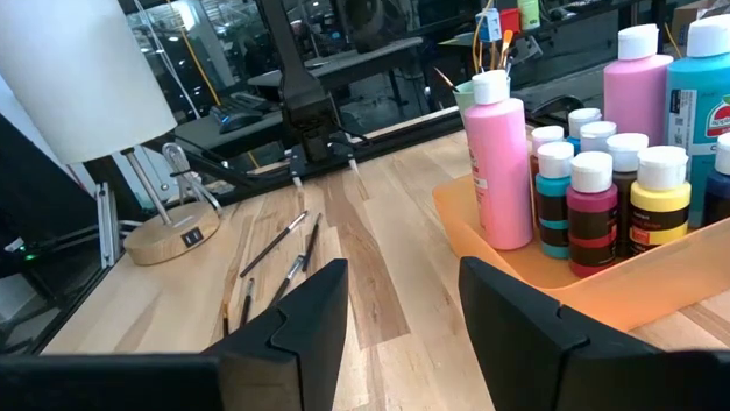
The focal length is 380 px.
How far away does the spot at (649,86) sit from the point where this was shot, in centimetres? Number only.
30.0
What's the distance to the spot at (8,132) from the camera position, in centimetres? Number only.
73.4
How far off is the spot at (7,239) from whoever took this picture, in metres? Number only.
0.734
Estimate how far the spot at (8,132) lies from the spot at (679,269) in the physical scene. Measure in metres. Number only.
1.032
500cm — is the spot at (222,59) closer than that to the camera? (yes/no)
Yes.
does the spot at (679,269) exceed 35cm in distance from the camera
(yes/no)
No.
